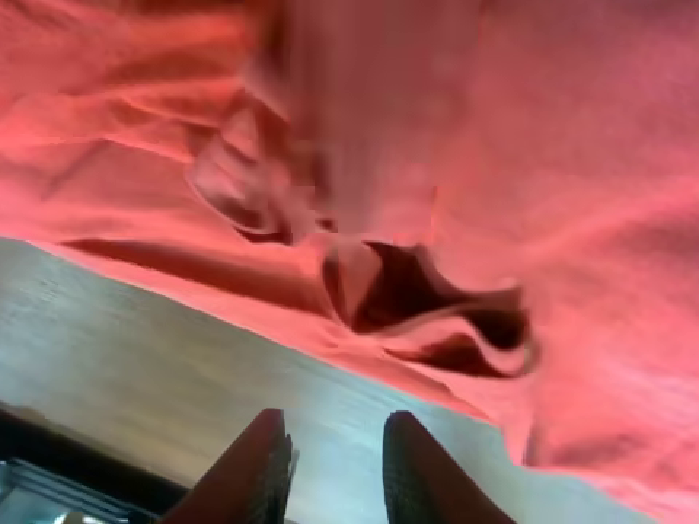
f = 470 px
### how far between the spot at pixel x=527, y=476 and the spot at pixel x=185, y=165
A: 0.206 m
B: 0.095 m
A

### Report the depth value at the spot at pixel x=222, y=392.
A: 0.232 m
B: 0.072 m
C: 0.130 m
A

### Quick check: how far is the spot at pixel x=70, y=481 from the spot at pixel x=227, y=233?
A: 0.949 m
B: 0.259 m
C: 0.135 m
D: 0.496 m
B

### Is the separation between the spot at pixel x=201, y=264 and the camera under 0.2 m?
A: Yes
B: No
A

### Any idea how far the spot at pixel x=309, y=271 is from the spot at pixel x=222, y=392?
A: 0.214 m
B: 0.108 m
B

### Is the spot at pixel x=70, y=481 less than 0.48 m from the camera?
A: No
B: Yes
B

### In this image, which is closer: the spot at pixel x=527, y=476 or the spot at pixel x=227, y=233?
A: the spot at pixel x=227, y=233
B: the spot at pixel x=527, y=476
A

